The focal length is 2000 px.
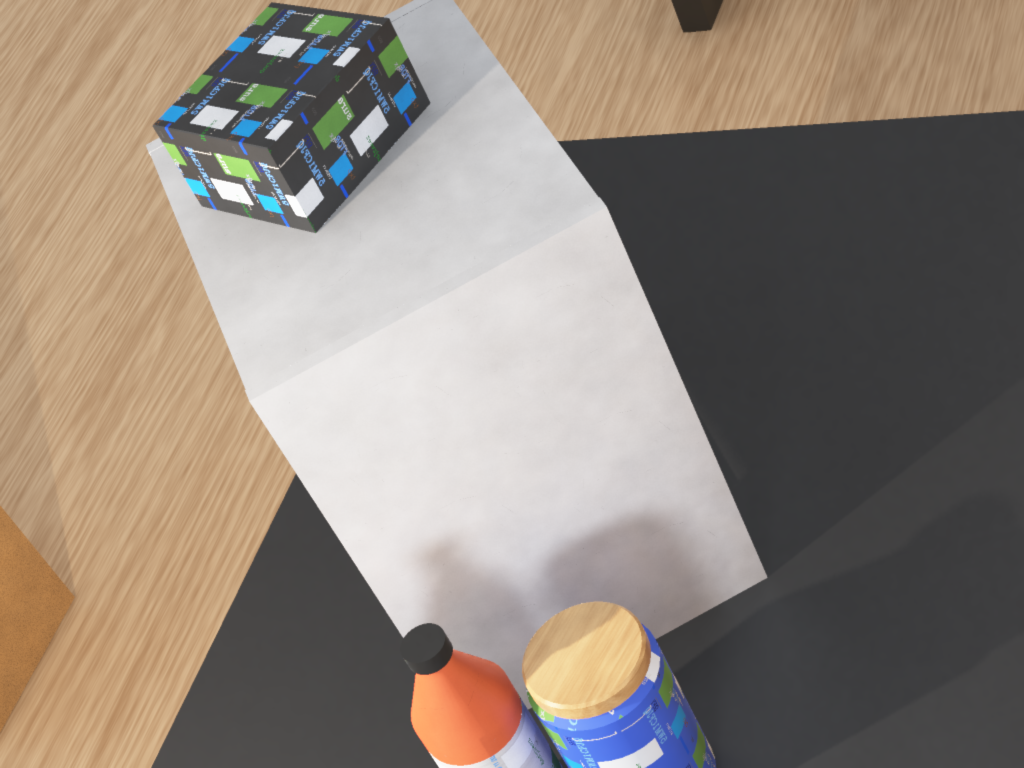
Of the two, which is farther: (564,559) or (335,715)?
(335,715)

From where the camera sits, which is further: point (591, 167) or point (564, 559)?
point (591, 167)

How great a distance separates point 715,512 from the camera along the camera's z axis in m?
1.387

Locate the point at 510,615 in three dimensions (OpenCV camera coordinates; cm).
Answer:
(-0.1, 16.0, 137.7)

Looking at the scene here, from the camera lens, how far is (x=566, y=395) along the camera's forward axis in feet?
4.196

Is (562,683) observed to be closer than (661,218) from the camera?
Yes

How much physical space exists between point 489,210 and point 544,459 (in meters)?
0.172

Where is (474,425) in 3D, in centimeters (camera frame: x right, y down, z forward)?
(-2.4, 2.6, 126.7)

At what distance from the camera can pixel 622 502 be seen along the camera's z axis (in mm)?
1351

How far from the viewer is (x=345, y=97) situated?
4.218 feet

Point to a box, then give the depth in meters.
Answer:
(293,115), 1.259 meters

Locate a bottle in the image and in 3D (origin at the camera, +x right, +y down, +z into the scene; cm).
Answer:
[469, 708], at (-2.6, 20.2, 124.0)

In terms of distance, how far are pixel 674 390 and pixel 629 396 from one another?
0.105 feet

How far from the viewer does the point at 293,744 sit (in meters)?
1.495

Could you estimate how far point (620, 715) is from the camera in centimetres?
123.5

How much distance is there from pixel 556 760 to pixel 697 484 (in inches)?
8.25

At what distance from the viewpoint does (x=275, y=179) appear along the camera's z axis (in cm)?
126.8

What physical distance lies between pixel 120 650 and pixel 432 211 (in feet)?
4.710

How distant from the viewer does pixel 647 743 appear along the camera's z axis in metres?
1.259
